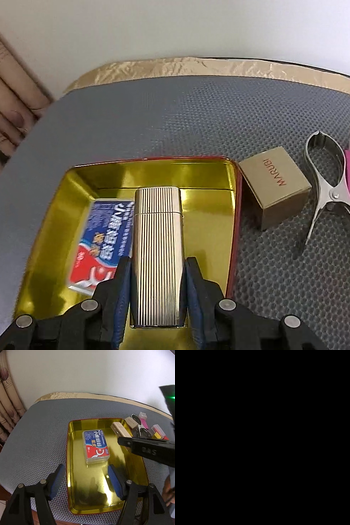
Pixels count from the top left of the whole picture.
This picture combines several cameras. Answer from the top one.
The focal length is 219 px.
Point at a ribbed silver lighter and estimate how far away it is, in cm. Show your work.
Position in the image: (158, 250)
Edges: (131, 257), (184, 257)
Apparent span = 184 - 131 = 53 px
True span ≈ 2.7 cm
Distance = focal length * true span / apparent span = 219 * 2.7 / 53 = 11.2 cm
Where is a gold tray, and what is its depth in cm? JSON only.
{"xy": [45, 229], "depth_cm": 19.6}
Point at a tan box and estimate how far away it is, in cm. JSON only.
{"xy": [275, 186], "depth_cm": 13.7}
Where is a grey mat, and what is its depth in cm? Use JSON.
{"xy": [231, 115], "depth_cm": 24.4}
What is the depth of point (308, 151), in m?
0.18
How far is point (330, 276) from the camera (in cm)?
12.7
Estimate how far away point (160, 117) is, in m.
0.29
